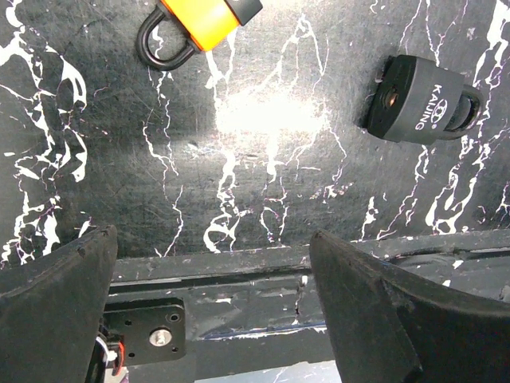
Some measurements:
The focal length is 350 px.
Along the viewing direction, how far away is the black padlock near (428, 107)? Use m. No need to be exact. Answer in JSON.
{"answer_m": 0.23}
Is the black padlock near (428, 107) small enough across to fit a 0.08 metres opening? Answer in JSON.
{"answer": true}
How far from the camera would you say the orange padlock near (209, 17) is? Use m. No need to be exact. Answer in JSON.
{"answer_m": 0.19}
